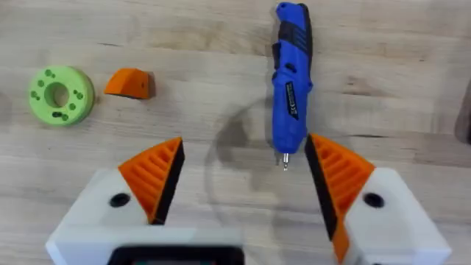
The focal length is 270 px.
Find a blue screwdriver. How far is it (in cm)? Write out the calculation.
Position in the image: (289, 81)
Edges: (273, 85), (312, 85)
Apparent size = 312 - 273 = 39 px
Real size ~ 5.3 cm
Distance from the camera = focal length * real size / apparent size = 270 * 5.3 / 39 = 36.7 cm
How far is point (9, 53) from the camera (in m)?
0.415
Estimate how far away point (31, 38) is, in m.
0.413
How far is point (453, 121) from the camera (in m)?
0.388
